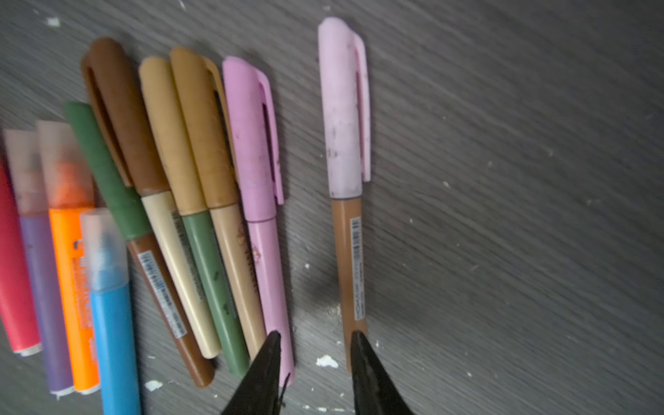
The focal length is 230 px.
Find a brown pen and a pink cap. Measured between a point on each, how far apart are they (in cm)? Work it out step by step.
Brown pen: pixel (114, 94), depth ≈ 9.2 cm
Pink cap: pixel (342, 55), depth ≈ 8.4 cm
Offset in the image plane ≈ 9.0 cm
Depth offset = 9.2 - 8.4 = 0.8 cm
Straight-line distance = sqrt(offset in the image plane^2 + depth offset^2) = sqrt(9.0^2 + 0.8^2) = 9.0 cm
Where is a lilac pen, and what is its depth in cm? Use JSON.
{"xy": [245, 81], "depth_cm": 8.7}
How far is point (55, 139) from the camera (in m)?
0.100
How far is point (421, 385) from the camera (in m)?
0.114
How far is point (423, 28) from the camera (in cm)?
8.6
